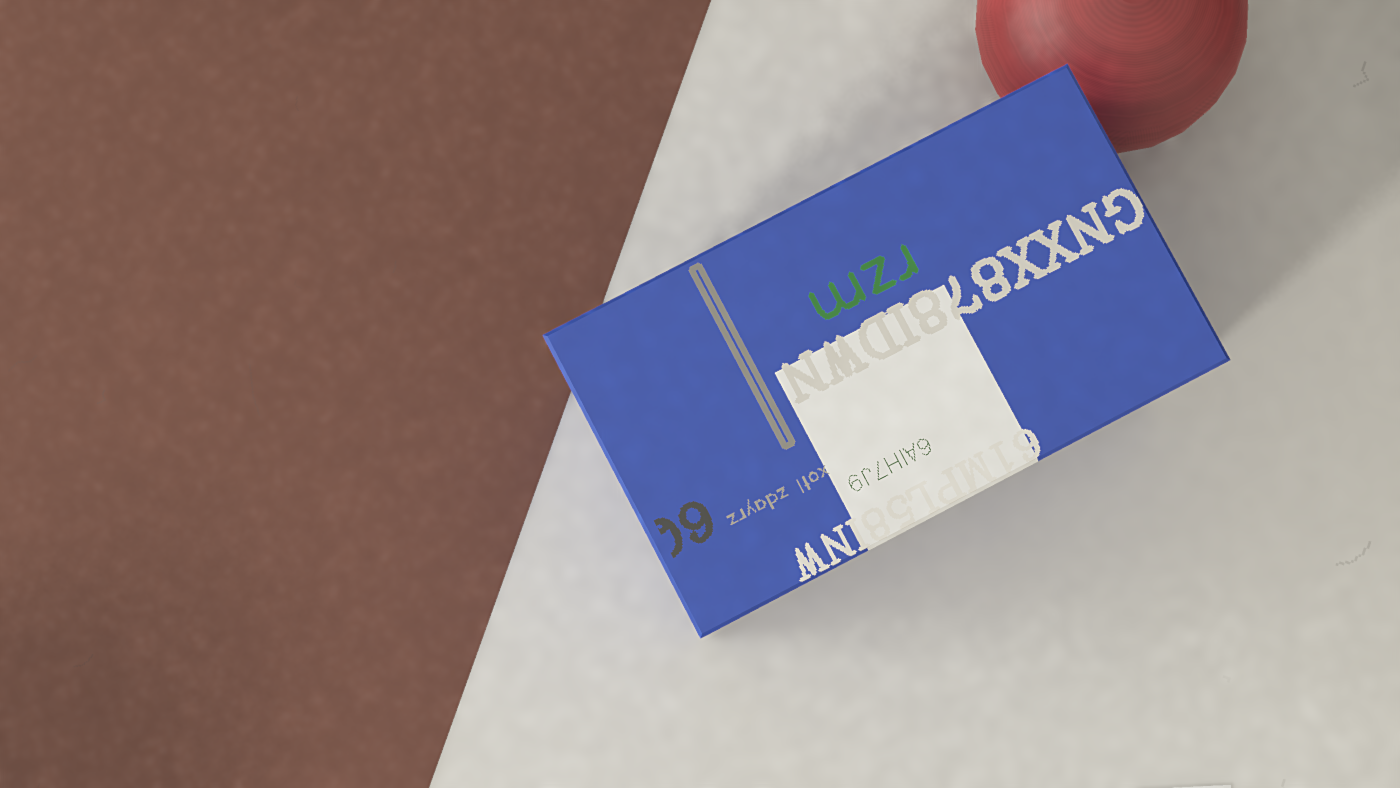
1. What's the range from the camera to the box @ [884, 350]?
Approximately 18.6 inches.
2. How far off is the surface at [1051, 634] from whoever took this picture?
Approximately 21.7 inches.
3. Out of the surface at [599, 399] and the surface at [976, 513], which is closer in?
The surface at [599, 399].
